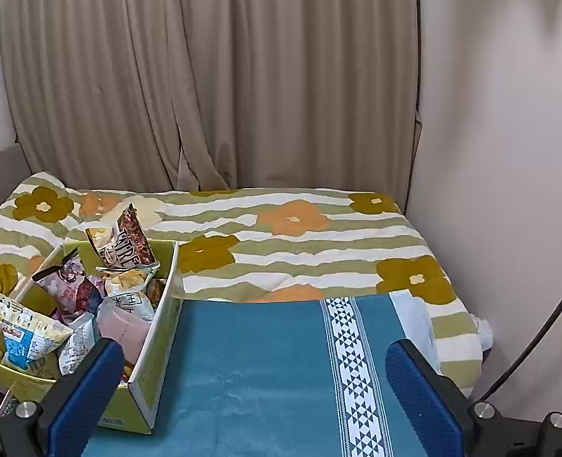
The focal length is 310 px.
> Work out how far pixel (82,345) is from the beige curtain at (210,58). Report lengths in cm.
130.7
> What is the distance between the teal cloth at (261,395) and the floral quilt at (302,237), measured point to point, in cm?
75.9
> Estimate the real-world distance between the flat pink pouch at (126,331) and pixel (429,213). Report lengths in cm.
128.9
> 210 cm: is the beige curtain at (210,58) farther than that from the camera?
Nope
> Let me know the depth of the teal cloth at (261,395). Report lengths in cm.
39.7
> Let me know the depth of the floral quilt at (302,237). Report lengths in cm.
112.1
